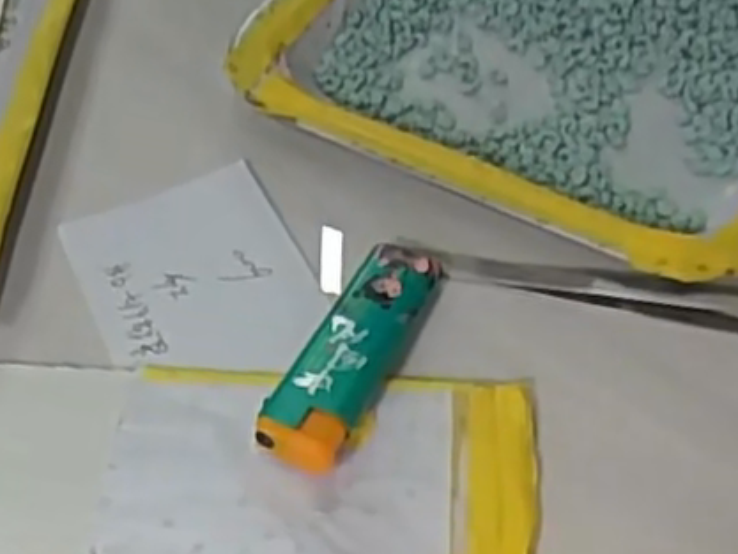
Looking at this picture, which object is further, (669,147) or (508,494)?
(669,147)

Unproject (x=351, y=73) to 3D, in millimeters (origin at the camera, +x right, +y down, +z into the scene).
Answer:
(-6, -71, 401)

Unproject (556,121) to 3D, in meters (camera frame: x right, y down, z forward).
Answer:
(0.063, -0.052, 0.386)

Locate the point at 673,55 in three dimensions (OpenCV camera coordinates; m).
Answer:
(0.108, -0.079, 0.411)

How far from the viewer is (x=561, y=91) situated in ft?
1.311

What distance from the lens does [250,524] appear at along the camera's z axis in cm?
28.7

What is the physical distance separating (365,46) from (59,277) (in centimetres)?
14.0

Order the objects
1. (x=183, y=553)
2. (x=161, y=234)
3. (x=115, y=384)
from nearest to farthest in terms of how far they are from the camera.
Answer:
1. (x=183, y=553)
2. (x=115, y=384)
3. (x=161, y=234)

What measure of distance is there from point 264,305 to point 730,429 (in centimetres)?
13.4

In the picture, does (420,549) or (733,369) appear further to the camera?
(733,369)

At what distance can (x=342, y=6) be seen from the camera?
414 millimetres

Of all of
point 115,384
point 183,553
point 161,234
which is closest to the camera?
point 183,553

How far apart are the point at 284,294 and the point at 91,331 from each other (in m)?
0.057

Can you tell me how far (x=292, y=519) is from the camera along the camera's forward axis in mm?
289

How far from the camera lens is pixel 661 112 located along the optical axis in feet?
1.292

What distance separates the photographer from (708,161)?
37.8 centimetres

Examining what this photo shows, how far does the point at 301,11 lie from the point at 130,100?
68 mm

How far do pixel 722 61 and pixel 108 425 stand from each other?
0.245m

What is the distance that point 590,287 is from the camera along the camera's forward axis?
338 millimetres

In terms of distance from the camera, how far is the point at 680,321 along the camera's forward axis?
1.088 feet

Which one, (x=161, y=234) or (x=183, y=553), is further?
(x=161, y=234)

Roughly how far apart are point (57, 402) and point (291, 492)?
2.89 inches

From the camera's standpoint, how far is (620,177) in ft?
1.215
